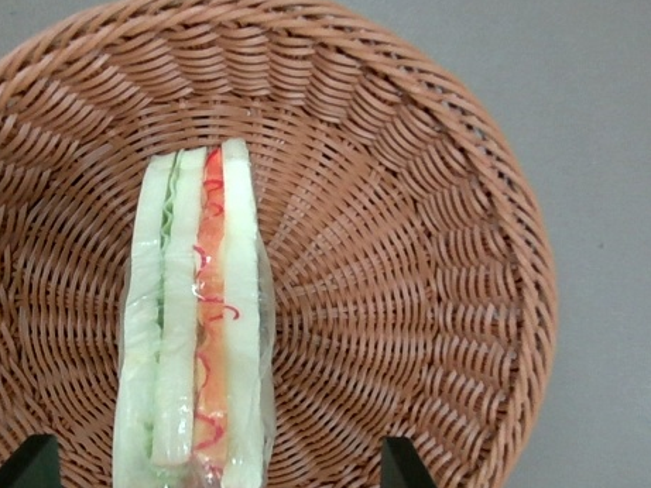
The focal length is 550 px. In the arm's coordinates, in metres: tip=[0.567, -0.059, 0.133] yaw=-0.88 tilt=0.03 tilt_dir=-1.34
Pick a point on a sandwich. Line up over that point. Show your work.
Sandwich: at (195, 347)
Where the gripper would land: (226, 426)
Gap right in the picture ≈ -0.010 m
Gap up in the picture ≈ 0.021 m
Picture right, in the arm's axes = (cos(yaw), sin(yaw)) = (cos(-0.88), sin(-0.88)) = (0.637, -0.771)
Picture up, in the arm's axes = (-sin(yaw), cos(yaw)) = (0.771, 0.637)
Move = gap right * picture right + gap up * picture up = -0.010 * (0.637, -0.771) + 0.021 * (0.771, 0.637) = (0.010, 0.021) m
Target = tip + move = (0.567, -0.059) + (0.010, 0.021) = (0.577, -0.038) m
Length of the move = sqrt(0.010^2 + 0.021^2) = 0.023 m
Lined up already (within 0.02 m)? 0.023 >= 0.02, so no
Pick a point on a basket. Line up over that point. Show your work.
Basket: at (418, 277)
Where the gripper would land: (226, 426)
Gap right in the picture ≈ 0.095 m
Gap up in the picture ≈ 0.027 m
Picture right, in the arm's axes = (cos(yaw), sin(yaw)) = (cos(-0.88), sin(-0.88)) = (0.637, -0.771)
Picture up, in the arm's axes = (-sin(yaw), cos(yaw)) = (0.771, 0.637)
Move = gap right * picture right + gap up * picture up = 0.095 * (0.637, -0.771) + 0.027 * (0.771, 0.637) = (0.081, -0.056) m
Target = tip + move = (0.567, -0.059) + (0.081, -0.056) = (0.648, -0.115) m
Length of the move = sqrt(0.081^2 + (-0.056)^2) = 0.098 m
Lined up already (within 0.02 m)? 0.098 >= 0.02, so no
